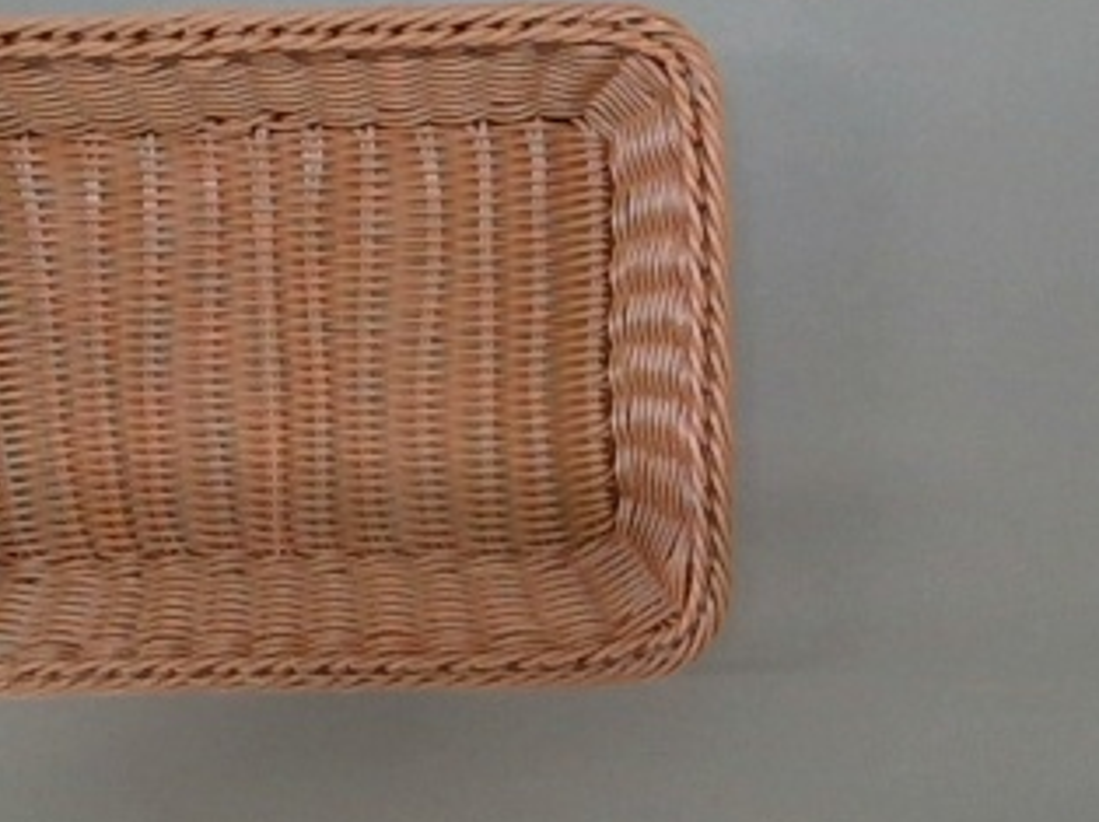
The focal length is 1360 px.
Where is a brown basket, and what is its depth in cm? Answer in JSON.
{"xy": [222, 348], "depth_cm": 54.7}
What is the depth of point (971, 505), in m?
0.558
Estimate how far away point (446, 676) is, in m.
0.498
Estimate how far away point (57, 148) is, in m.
0.535
